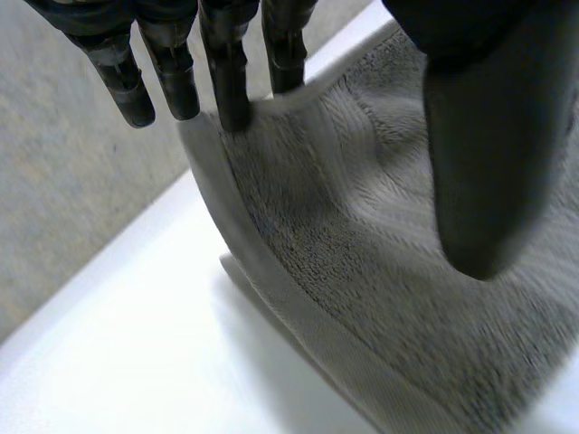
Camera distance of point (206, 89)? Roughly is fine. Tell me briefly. From where the picture was taken, point (206, 89) is about 23 inches away.
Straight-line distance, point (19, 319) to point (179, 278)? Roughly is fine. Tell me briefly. The vector from point (19, 319) to point (179, 278) has a length of 13 inches.
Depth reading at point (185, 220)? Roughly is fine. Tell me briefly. From where the picture was taken, point (185, 220) is about 18 inches away.
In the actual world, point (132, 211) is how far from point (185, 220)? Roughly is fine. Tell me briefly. Point (185, 220) lies at a distance from point (132, 211) of about 6 inches.
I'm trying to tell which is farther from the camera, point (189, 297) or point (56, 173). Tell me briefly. In this photo, of point (189, 297) and point (56, 173), the more distant one is point (56, 173).
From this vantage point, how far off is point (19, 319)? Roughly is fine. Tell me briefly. In camera coordinates, point (19, 319) has a depth of 21 inches.
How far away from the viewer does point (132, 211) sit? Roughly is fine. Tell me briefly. Seen from the camera, point (132, 211) lies at a depth of 23 inches.
